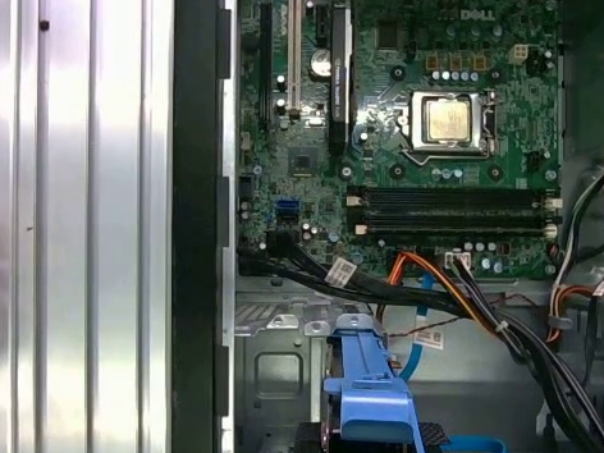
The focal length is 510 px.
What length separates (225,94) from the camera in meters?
0.235

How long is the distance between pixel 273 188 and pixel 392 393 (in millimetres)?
268

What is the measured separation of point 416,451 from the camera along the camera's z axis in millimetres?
122

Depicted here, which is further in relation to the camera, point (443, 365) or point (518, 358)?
point (443, 365)

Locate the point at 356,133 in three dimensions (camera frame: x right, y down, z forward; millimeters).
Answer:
(41, -70, 386)

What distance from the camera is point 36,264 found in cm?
40.7

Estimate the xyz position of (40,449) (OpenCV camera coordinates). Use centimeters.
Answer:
(-20.4, 17.5, 39.8)

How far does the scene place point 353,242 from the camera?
380mm

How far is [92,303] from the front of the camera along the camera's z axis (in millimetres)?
404

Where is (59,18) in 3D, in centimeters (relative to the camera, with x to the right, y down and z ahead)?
(-19.1, -16.4, 41.8)

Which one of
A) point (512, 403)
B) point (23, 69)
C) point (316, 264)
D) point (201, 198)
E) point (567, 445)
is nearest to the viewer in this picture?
point (201, 198)

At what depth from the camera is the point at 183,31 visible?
232 millimetres

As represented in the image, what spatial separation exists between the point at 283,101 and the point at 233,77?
0.148 m

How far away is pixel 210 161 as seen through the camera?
0.749ft

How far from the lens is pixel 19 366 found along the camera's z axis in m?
0.402

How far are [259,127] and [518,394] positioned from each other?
29.4cm

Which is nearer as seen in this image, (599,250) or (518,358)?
(518,358)

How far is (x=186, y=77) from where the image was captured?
0.757ft

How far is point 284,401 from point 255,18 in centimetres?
29.4

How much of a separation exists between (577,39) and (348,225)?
0.226m

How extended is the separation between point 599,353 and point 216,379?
0.251 metres

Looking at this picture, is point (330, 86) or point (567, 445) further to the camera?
point (567, 445)

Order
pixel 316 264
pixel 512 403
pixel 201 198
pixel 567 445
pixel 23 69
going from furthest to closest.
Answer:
pixel 23 69 > pixel 512 403 > pixel 567 445 > pixel 316 264 > pixel 201 198
